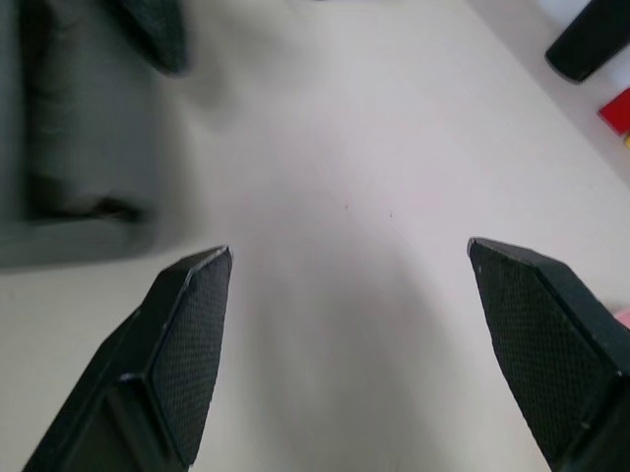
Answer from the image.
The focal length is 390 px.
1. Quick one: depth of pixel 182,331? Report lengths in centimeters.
6.7
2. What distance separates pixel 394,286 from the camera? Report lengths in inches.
7.7
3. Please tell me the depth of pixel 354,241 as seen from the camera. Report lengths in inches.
8.2
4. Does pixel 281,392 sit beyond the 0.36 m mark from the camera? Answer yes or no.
no
